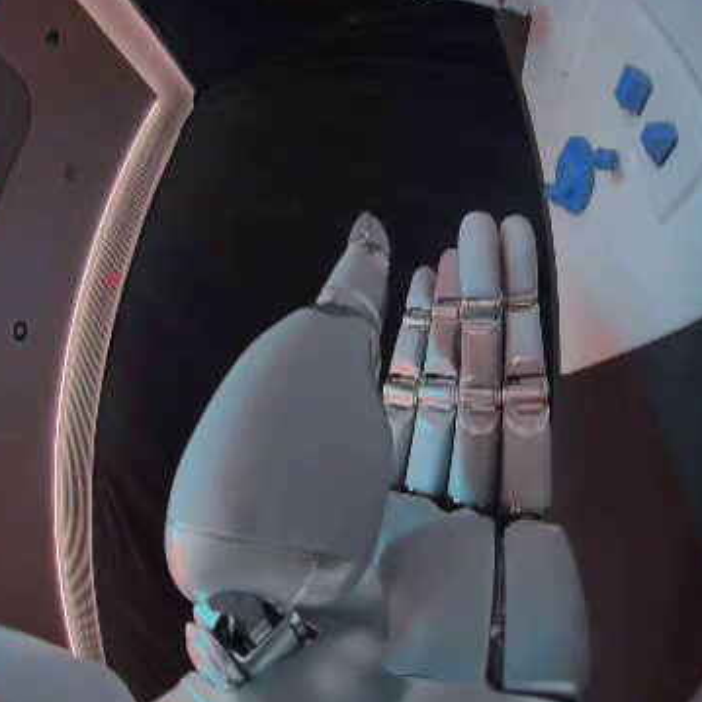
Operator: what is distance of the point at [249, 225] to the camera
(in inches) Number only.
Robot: 32.5
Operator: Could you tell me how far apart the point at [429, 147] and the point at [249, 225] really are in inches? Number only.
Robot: 23.9
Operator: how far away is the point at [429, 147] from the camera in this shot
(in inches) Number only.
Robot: 24.5
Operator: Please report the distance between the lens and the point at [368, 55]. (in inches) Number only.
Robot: 30.2
